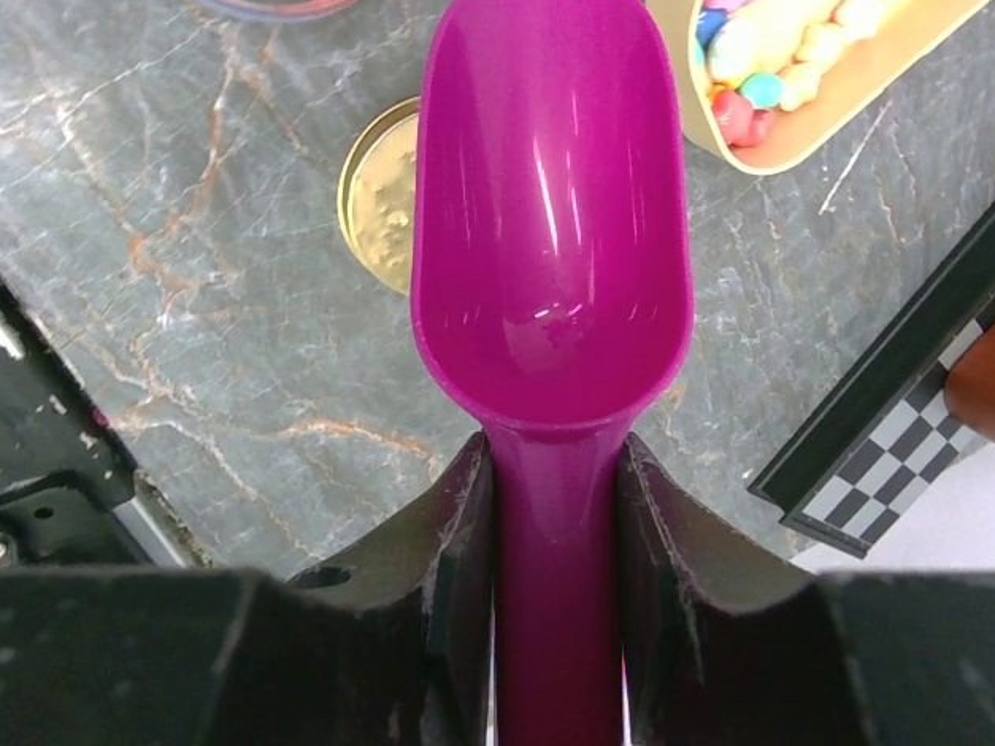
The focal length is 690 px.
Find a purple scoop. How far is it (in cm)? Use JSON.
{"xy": [553, 305], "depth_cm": 15.4}
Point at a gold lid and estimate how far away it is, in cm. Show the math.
Pixel: (375, 194)
Endpoints: (373, 274), (379, 117)
Span in the image = sqrt((379 - 373)^2 + (274 - 117)^2) = 157 px
Actual span: about 6.0 cm
Distance = focal length * actual span / span in the image = 690 * 6.0 / 157 = 26.4 cm
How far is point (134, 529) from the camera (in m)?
0.300
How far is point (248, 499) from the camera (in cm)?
32.0
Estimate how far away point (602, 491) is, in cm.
12.6
